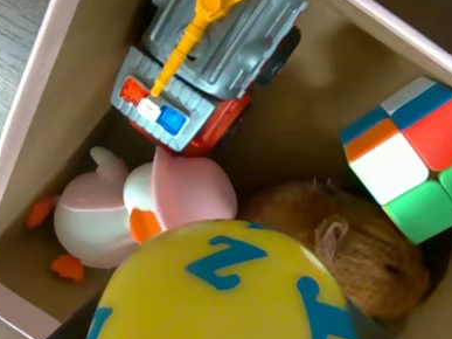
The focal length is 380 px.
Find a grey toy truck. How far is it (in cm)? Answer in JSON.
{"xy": [207, 41], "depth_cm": 13.6}
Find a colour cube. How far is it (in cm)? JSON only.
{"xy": [431, 158], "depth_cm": 15.4}
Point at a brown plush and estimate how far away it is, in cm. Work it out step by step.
Pixel: (364, 251)
Opposite edges: (275, 187), (422, 299)
Size in pixels = sqrt((422 - 275)^2 + (299 - 187)^2) = 185 px
Physical size: about 8.2 cm
Distance = focal length * physical size / size in pixels = 380 * 8.2 / 185 = 16.8 cm
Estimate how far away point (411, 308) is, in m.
0.168
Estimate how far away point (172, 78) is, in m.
0.146
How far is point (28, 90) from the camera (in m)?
0.131
